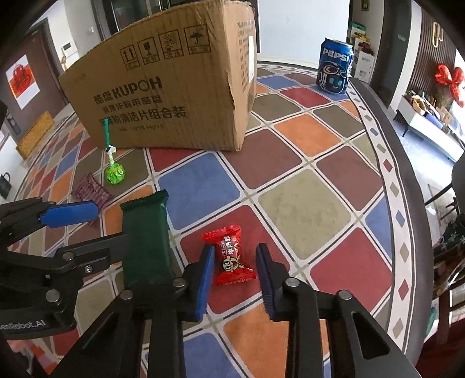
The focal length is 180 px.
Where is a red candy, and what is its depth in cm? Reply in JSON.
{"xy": [226, 239], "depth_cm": 12.1}
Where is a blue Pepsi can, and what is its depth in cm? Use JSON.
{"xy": [338, 63], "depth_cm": 19.9}
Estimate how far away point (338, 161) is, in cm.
17.0
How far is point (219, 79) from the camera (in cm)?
11.1
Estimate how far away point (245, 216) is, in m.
0.147
